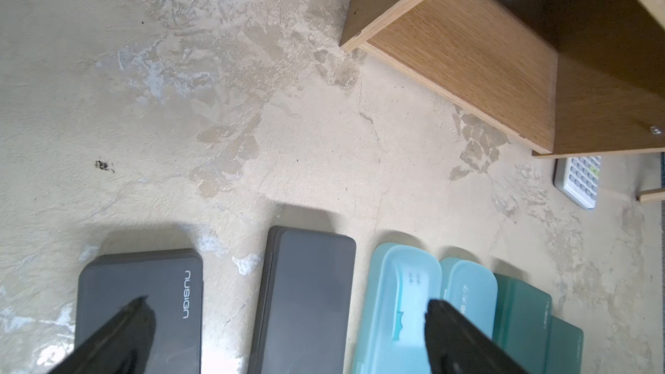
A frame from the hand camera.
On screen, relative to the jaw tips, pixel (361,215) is higher.
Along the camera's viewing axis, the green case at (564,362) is 12.8 in out.
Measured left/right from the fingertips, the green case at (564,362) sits 12.2 in to the right.
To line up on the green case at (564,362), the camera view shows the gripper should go down.
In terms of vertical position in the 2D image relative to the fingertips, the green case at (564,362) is further down.
